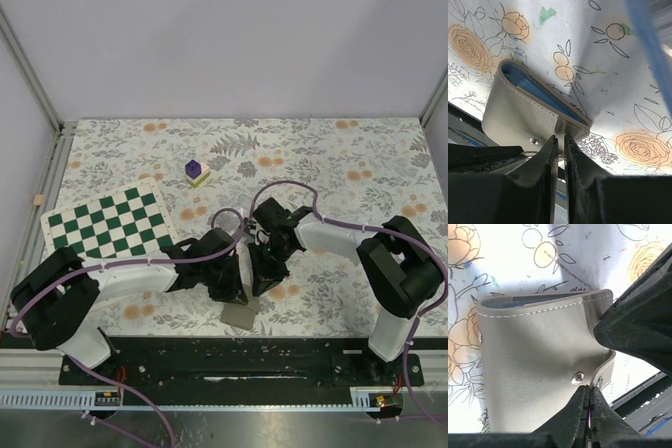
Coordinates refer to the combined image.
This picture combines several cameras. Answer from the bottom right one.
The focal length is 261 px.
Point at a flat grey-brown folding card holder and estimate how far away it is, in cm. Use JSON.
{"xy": [534, 362], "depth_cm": 13.2}
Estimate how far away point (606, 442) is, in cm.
7.2
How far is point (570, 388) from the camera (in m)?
0.157
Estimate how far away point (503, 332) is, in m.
0.116
